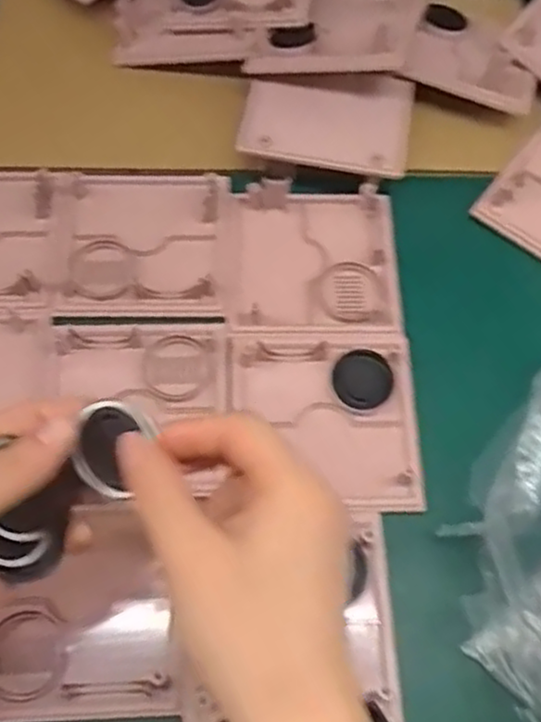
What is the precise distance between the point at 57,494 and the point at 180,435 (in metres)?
0.060

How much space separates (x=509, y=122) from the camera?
0.527 m

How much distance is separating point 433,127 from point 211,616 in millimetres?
410

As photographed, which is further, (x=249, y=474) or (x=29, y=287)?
(x=29, y=287)

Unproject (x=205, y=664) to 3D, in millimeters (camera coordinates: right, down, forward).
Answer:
(-21, 95, 231)

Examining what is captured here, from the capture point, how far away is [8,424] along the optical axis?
29.8 cm

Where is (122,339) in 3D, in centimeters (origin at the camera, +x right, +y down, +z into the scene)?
(-9.0, -1.3, 44.6)

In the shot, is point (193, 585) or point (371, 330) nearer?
point (193, 585)

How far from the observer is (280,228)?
0.493 meters

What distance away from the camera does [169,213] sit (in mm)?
486

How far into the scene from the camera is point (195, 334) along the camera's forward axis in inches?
17.73

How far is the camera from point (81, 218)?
485 millimetres

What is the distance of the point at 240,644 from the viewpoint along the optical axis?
230 mm

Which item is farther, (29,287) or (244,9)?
(244,9)

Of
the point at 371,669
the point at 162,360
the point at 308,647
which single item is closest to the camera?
the point at 308,647

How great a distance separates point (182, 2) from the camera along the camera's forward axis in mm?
535

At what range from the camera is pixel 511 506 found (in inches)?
14.08

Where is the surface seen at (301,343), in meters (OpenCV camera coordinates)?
(0.019, -0.011, 0.447)

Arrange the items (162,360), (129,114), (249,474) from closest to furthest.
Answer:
(249,474) < (162,360) < (129,114)

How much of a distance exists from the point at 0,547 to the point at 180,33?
1.330ft

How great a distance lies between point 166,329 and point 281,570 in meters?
0.241

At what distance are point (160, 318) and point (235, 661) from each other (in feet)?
0.868

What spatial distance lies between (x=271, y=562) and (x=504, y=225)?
0.337 meters
